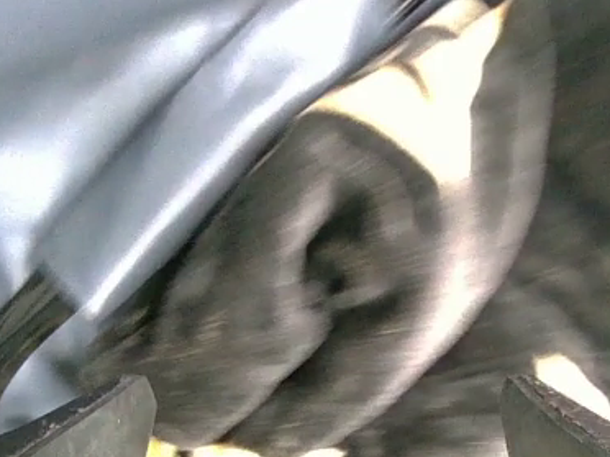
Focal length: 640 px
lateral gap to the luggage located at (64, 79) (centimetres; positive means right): -10.4
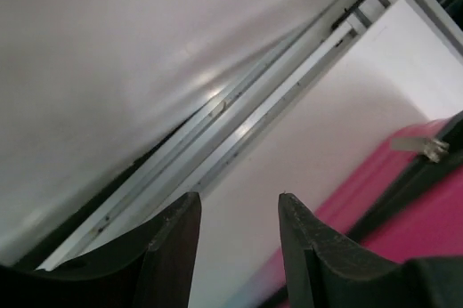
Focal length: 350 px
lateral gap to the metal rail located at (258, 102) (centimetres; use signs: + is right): 1.3
